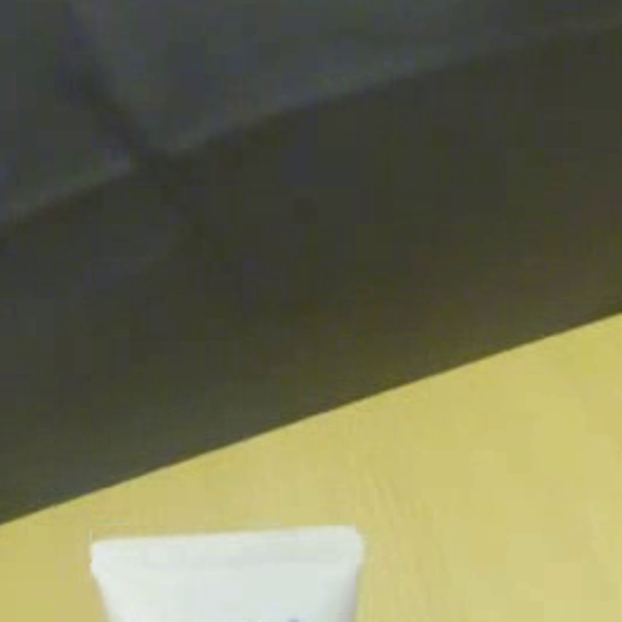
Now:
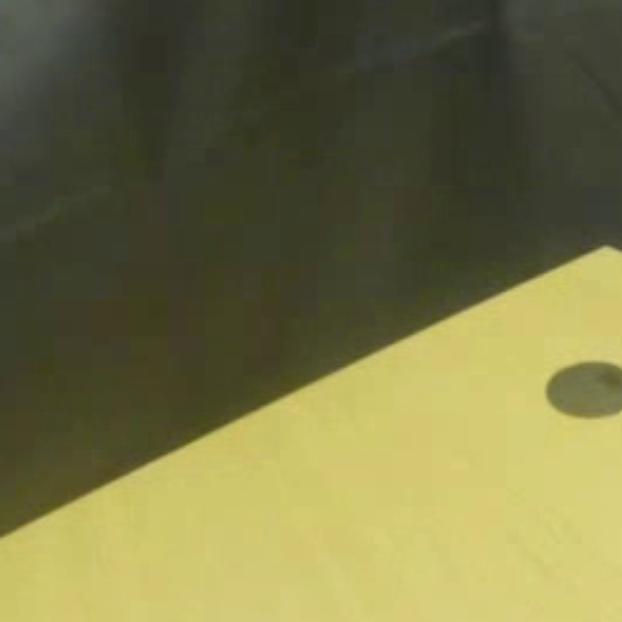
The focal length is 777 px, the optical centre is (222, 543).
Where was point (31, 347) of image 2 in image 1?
[543, 159]
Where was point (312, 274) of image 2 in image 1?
out of view
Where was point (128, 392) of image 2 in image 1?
out of view
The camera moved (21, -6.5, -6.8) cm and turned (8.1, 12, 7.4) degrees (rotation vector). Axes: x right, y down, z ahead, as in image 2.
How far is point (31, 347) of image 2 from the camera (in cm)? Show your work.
In image 1: (543, 159)
Lens distortion: too large to triangulate
Depth by eye ≈ 52.6 cm
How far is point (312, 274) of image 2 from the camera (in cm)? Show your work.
In image 1: out of view, so can't triangulate
Depth by eye ≈ 54.1 cm
